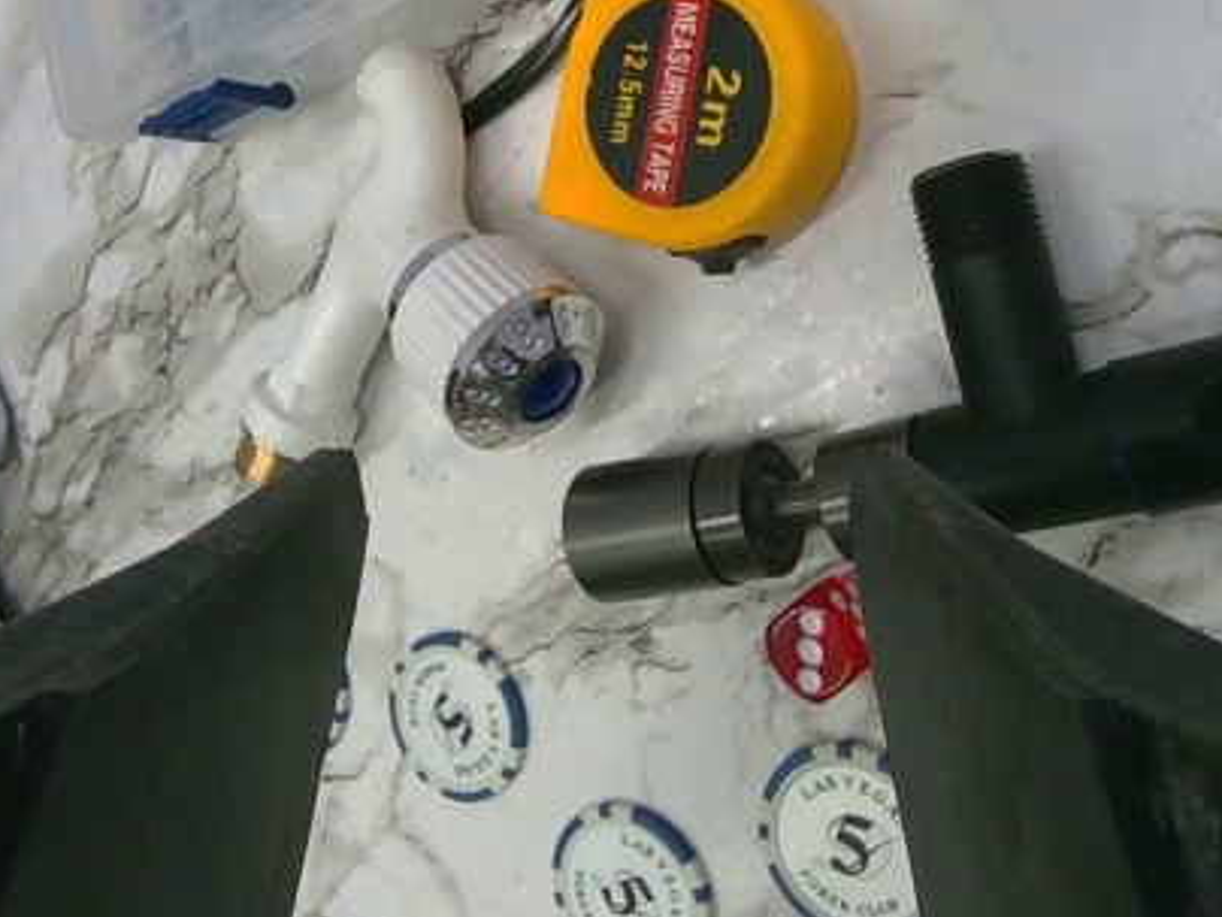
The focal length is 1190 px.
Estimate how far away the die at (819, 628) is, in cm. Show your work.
Actual size ≈ 1.8 cm
Endpoints: (796, 599), (858, 677)
Size in the image = sqrt((858 - 796)^2 + (677 - 599)^2) = 100 px
Depth = focal length * actual size / size in the image = 1190 * 1.8 / 100 = 21.4 cm
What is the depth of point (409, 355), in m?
0.238
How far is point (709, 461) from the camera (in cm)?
22.1
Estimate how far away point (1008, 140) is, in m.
0.211
